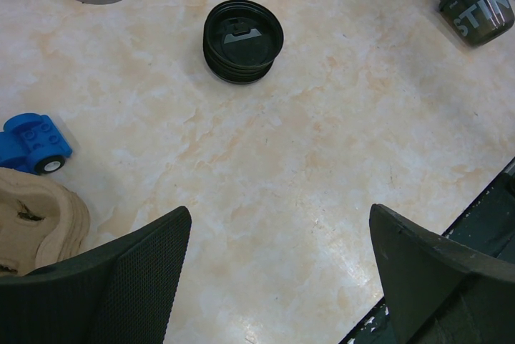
fingertip advance needed to reach the blue toy car at (28, 148) - 0.135 meters
gripper tip distance to the black lid at (242, 30) - 0.297 meters
the blue toy car at (28, 148) lateral position vs fingertips - Left: 0.253 meters
